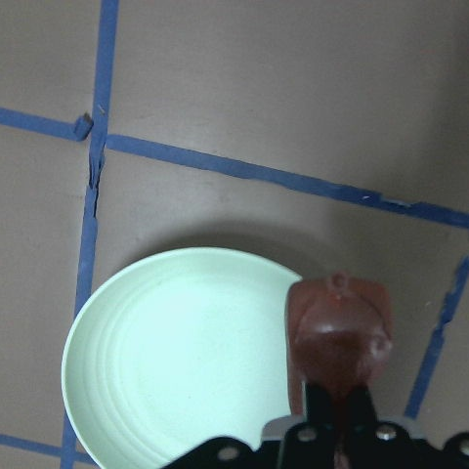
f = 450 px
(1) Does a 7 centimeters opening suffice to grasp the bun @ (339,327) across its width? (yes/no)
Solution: yes
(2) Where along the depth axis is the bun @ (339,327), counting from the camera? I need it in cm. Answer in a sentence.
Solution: Seen from the camera, the bun @ (339,327) lies at a depth of 13.9 centimeters.
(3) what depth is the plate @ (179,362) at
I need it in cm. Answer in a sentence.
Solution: Looking through the camera, the plate @ (179,362) is about 31.2 centimeters away.
